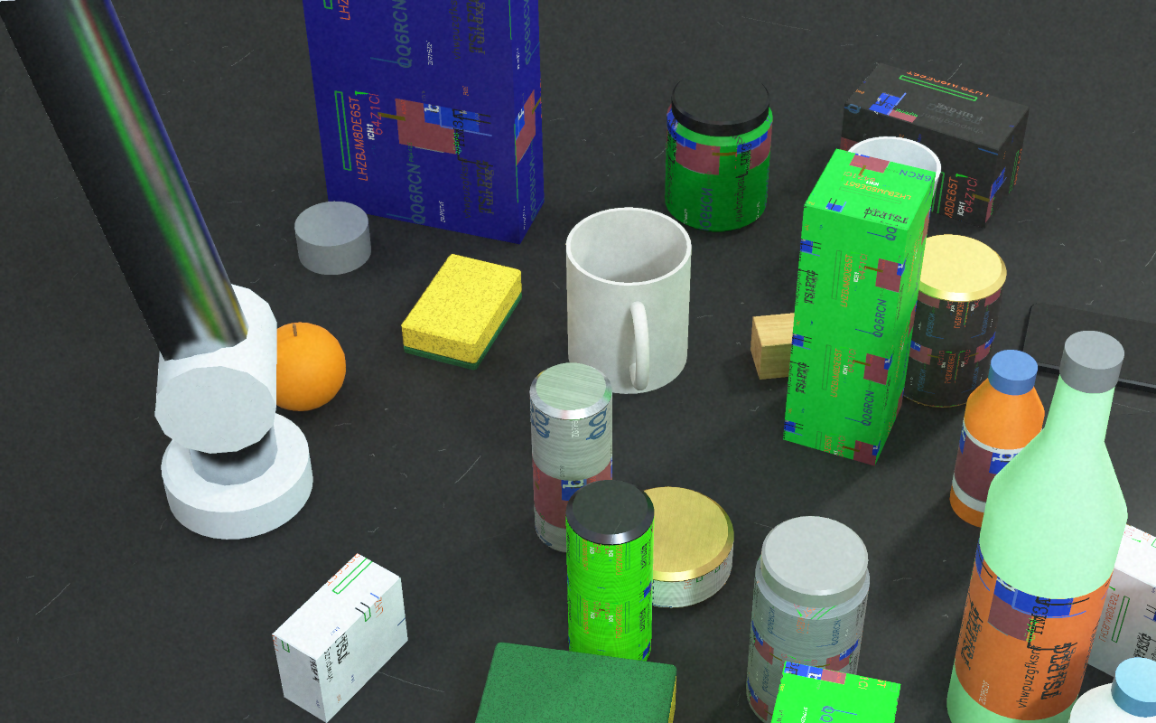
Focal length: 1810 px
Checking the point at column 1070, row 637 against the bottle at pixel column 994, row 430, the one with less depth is the point at column 1070, row 637.
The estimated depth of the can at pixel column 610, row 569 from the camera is 1.1 meters.
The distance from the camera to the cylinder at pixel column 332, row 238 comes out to 1.4 meters.
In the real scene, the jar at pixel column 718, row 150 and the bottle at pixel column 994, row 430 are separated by 0.4 meters, point to point.
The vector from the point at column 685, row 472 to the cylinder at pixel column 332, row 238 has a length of 0.4 meters.
